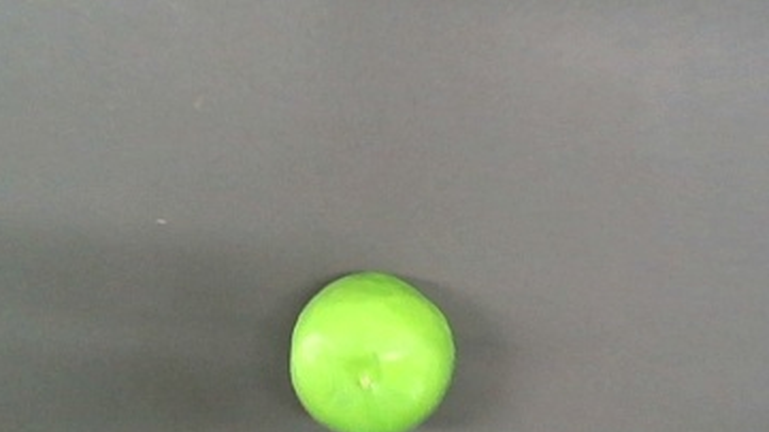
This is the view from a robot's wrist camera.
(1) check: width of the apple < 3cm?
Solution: No
